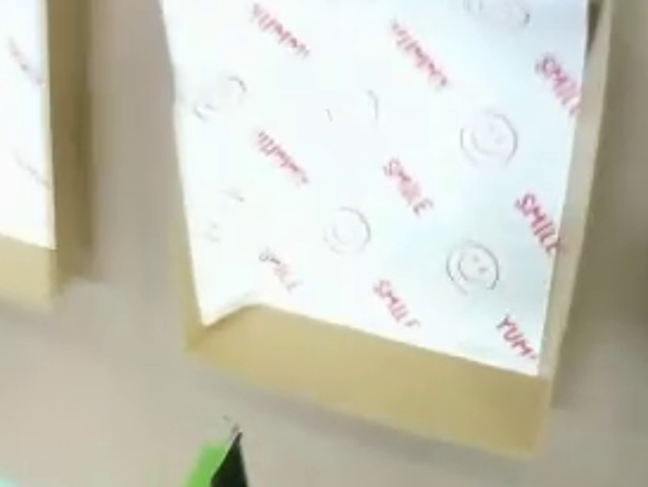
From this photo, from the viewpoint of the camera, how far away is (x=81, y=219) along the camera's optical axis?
0.34 m

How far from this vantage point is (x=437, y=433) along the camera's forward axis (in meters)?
0.26

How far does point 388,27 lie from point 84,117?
133mm

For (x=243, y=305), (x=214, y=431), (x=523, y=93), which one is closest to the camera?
(x=523, y=93)

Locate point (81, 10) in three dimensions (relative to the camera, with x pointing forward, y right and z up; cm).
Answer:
(30.7, -9.3, 8.5)

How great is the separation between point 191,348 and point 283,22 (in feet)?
0.38

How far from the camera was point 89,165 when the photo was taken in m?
0.33

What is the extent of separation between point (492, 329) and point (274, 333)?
78 millimetres

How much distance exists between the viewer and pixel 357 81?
26.8 cm

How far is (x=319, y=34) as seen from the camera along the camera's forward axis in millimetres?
263

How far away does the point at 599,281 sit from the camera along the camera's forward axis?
255 mm

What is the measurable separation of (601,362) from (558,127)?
0.08m

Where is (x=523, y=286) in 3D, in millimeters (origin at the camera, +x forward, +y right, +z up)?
(267, 63, -14)

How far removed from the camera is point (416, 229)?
27.8cm

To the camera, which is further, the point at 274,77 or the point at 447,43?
the point at 274,77

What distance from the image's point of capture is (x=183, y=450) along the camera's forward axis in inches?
14.34

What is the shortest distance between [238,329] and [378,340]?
0.168 ft

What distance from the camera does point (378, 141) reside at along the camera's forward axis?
0.898 ft

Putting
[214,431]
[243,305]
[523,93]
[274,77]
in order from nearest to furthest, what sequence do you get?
1. [523,93]
2. [274,77]
3. [243,305]
4. [214,431]

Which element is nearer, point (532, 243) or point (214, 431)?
point (532, 243)

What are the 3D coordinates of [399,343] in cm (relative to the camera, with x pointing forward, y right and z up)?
(29.5, 2.6, -3.4)

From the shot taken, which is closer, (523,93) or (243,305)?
(523,93)

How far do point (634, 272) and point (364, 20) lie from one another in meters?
0.11
